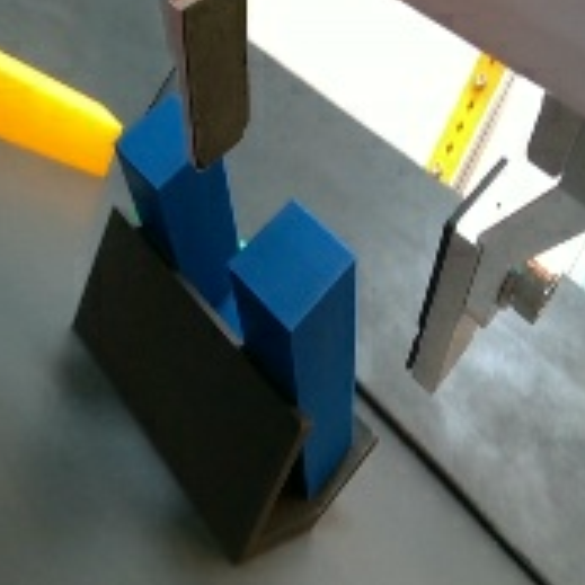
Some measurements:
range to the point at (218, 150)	6.4 inches
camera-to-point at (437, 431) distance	15.5 inches
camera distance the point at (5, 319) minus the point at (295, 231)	1.6 inches
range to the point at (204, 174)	8.1 inches
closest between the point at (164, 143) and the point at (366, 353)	The point at (164, 143)
